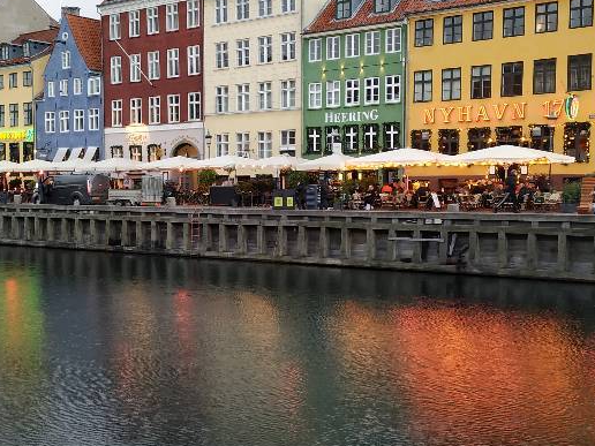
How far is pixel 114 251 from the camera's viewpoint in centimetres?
4451

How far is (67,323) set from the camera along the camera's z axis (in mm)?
23824

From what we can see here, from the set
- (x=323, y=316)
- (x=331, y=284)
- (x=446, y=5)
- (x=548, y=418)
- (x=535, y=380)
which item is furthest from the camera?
(x=446, y=5)

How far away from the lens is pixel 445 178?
5311cm

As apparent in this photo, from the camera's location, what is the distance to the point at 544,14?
1977 inches

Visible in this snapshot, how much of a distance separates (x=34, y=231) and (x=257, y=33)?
69.2 feet

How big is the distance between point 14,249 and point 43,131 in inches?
1130

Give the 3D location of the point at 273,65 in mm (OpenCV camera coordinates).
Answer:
(-1498, -9907, 61905)

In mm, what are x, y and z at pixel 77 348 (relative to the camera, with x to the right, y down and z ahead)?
(-4574, 2616, 20236)

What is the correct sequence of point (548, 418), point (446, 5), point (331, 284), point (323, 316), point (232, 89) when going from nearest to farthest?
point (548, 418) < point (323, 316) < point (331, 284) < point (446, 5) < point (232, 89)

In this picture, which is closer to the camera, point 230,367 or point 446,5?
point 230,367

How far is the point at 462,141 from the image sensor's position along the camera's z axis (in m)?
53.3

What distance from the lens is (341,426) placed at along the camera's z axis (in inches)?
539

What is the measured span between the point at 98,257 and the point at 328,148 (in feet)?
68.4

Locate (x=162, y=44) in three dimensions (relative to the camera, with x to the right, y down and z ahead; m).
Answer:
(-9.33, -12.29, 67.54)

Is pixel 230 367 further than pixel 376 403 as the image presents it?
Yes

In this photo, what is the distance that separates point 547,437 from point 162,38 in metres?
57.8

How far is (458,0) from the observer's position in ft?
175

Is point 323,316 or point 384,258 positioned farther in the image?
point 384,258

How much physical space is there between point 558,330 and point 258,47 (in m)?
42.9

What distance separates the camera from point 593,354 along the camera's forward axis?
19.8 meters

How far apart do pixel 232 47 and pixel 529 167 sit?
2302 cm

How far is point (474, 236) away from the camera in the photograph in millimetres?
33437
